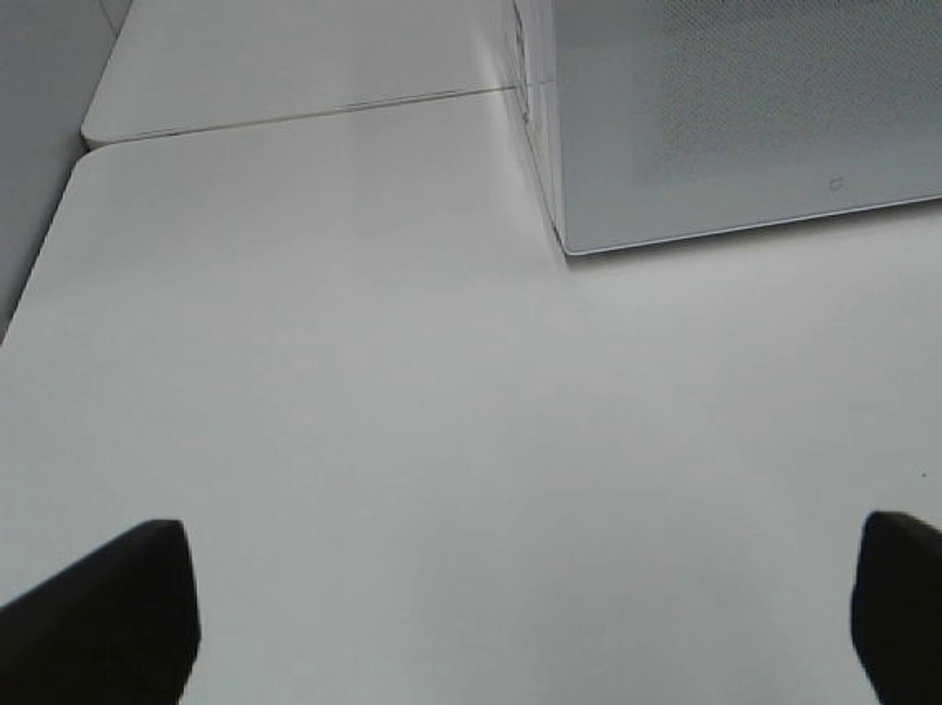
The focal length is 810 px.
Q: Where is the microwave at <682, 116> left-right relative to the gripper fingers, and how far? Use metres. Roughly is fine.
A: 0.09 m to the right.
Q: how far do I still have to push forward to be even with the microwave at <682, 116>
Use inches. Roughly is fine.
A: Roughly 14 in.
